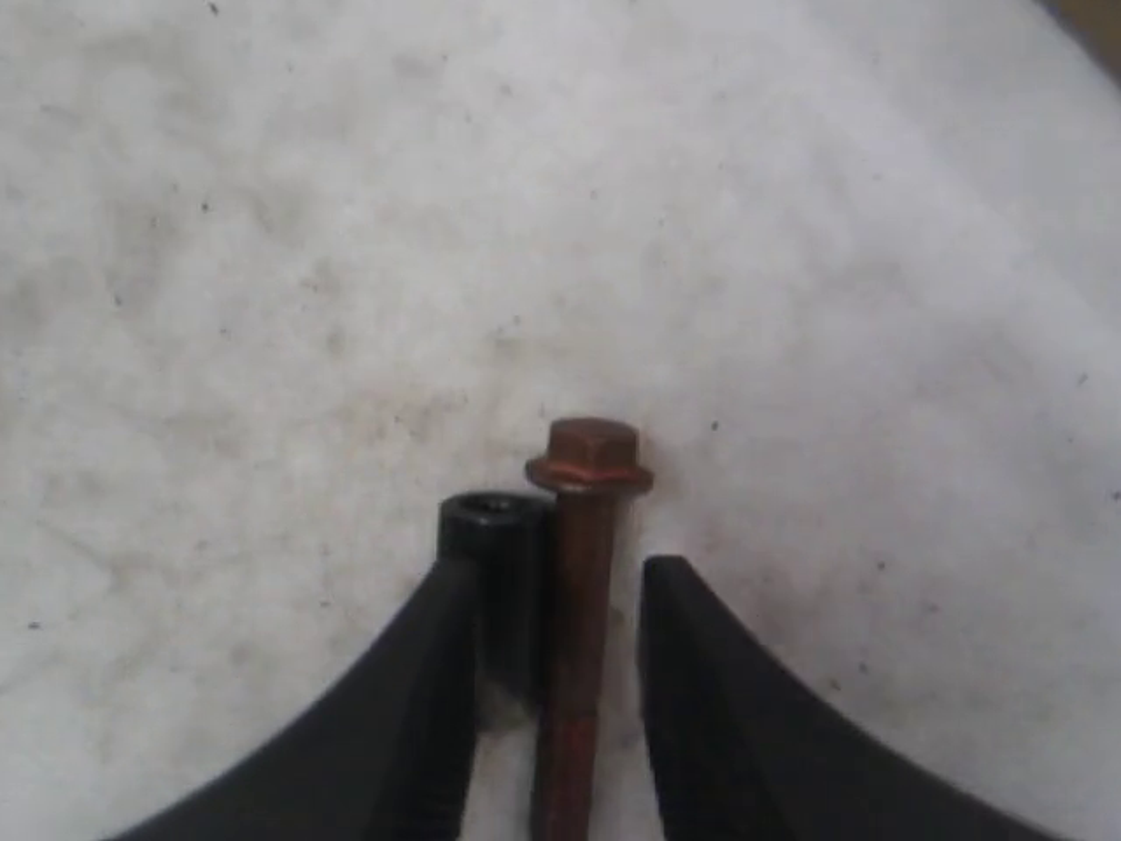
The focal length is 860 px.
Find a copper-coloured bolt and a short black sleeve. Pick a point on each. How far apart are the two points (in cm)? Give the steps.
Copper-coloured bolt: at (584, 594), depth ≈ 13.5 cm
Short black sleeve: at (496, 587), depth ≈ 13.1 cm
Gap across the image ≈ 1.4 cm
Depth gap = 13.5 - 13.1 = 0.4 cm
Distance = √(gap across the image² + depth gap²) = √(1.4² + 0.4²) = 1.5 cm
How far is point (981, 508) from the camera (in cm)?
14.6
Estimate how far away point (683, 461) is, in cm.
14.6
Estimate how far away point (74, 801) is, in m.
0.149
